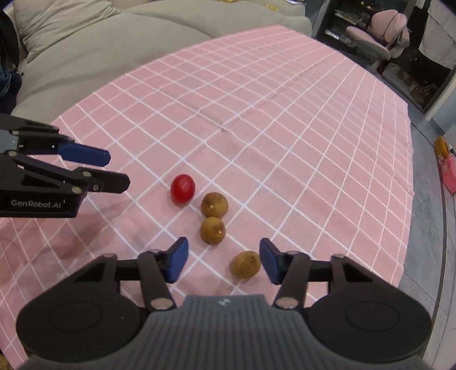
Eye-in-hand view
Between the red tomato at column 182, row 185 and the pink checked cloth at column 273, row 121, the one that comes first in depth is the red tomato.
